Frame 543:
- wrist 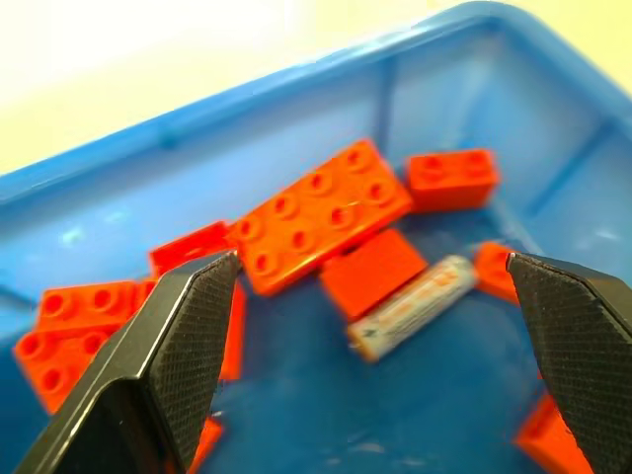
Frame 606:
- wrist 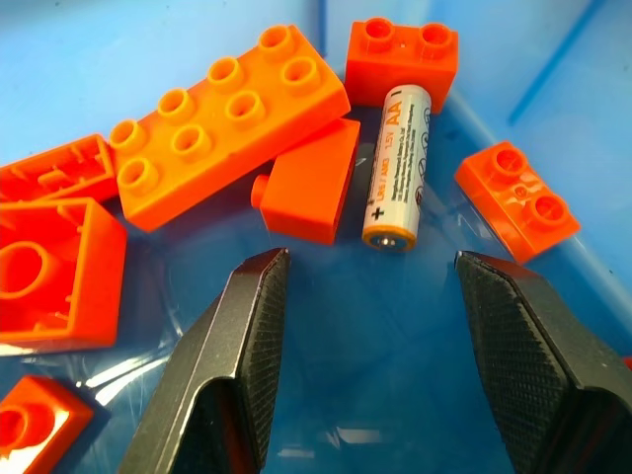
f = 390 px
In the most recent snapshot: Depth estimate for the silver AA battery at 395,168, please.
0.10 metres.
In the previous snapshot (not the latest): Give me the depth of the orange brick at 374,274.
0.14 metres.
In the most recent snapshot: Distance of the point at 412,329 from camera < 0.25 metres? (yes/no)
Yes.
